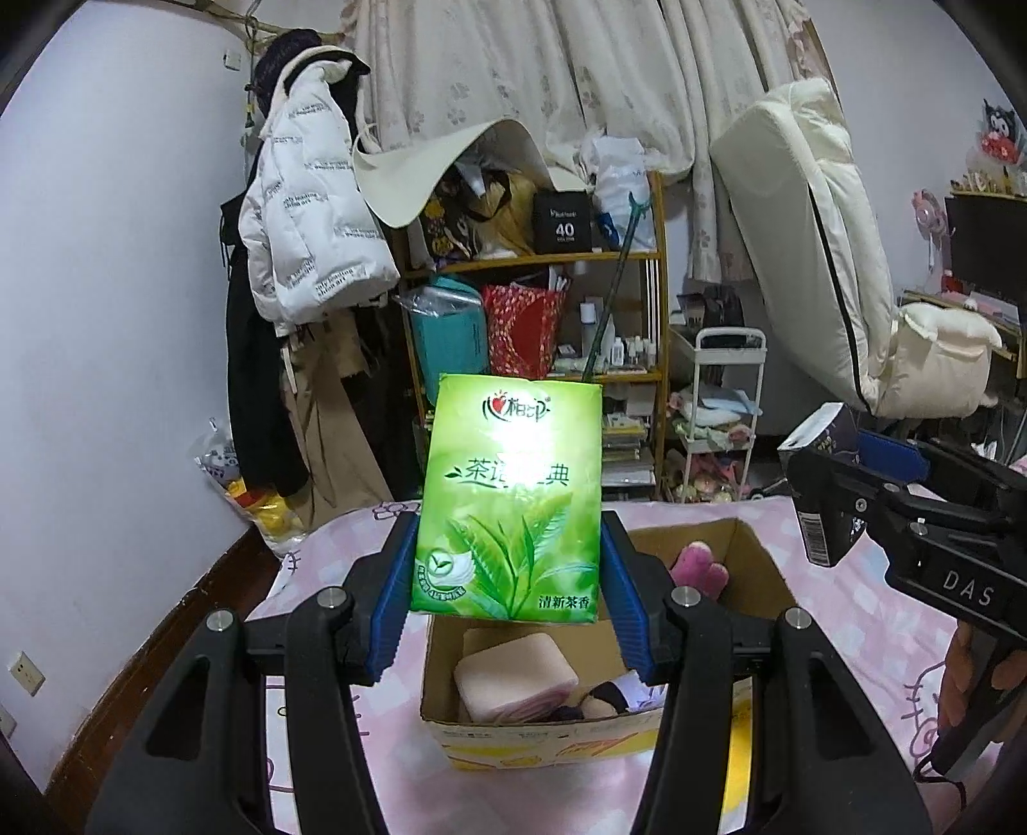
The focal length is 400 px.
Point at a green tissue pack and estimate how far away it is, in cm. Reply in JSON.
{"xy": [509, 501], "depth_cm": 10.6}
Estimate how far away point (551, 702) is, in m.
0.23
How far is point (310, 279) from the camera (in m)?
0.65
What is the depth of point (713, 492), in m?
1.03
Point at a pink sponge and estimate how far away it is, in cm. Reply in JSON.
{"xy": [513, 675], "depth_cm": 23.1}
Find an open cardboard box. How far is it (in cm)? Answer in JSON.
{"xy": [552, 733], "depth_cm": 15.8}
